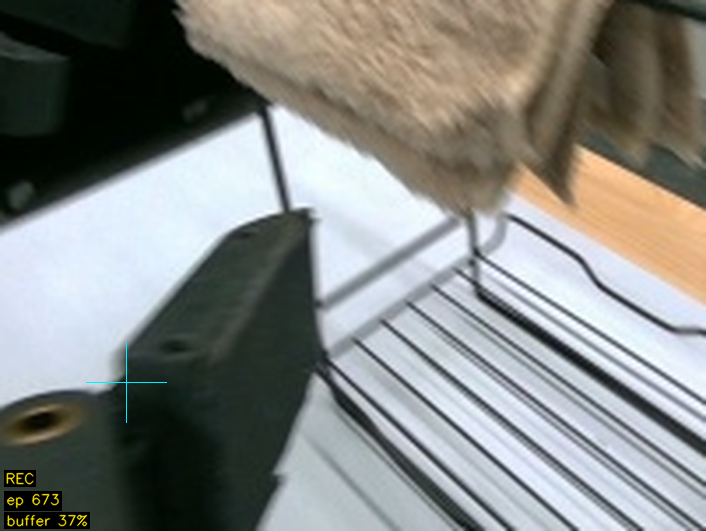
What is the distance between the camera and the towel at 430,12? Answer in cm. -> 15.5
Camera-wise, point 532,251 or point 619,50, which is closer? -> point 619,50
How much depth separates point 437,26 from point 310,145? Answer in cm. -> 43.8
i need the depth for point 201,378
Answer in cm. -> 7.0
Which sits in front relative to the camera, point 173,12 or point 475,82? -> point 475,82
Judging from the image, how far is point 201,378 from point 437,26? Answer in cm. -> 10.6
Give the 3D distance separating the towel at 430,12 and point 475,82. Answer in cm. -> 2.0
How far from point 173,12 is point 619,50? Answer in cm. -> 156.8
